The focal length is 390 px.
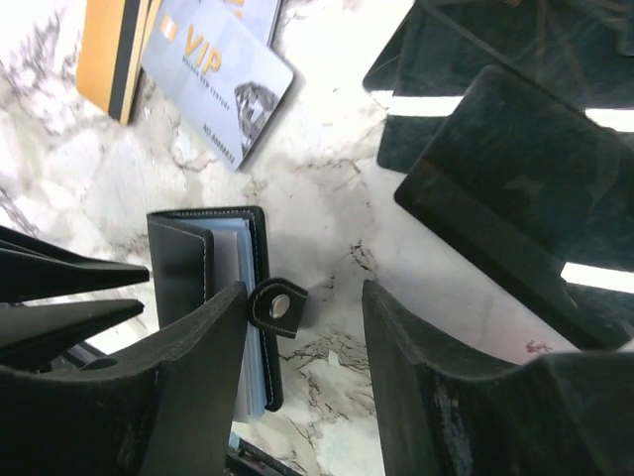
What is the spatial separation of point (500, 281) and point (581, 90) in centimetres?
6.2

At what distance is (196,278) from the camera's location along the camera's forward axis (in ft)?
0.569

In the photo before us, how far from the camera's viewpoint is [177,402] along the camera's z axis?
0.246 feet

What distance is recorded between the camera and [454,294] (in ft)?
0.465

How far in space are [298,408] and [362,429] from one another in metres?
0.035

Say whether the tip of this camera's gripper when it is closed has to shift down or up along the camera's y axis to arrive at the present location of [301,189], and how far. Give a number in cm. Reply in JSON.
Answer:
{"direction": "up", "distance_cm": 4.1}

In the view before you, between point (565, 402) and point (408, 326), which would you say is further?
point (408, 326)

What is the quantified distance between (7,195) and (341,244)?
32.5cm

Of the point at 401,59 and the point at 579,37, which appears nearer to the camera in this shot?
the point at 579,37

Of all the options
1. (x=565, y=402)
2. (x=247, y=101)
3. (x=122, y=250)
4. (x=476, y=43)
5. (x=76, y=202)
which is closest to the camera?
(x=565, y=402)

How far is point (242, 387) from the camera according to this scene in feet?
0.597

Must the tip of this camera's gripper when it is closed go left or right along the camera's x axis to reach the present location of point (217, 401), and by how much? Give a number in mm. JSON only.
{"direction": "left", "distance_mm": 21}

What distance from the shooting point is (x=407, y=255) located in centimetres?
14.9

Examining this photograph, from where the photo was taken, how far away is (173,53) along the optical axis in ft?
0.620

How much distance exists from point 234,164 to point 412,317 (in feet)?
0.373

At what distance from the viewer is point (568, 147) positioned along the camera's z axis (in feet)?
0.375

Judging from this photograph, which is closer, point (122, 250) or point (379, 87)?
point (379, 87)

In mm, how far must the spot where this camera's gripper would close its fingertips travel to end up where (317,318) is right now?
32

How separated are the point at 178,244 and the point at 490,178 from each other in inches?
5.27

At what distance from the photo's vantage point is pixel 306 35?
0.155m

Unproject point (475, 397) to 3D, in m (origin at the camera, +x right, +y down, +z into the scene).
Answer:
(0.018, 0.018, 0.045)

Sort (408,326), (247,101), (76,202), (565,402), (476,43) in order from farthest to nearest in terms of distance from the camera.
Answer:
(76,202), (247,101), (476,43), (408,326), (565,402)

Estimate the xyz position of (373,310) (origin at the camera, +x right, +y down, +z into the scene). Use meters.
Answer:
(0.016, 0.021, 0.117)

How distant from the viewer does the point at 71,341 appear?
152 mm

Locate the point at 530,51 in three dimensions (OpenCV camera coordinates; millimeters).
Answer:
(63, -56, 115)

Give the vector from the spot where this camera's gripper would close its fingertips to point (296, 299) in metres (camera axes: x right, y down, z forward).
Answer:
(-0.004, 0.006, 0.020)

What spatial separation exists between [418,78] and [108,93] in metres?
0.182
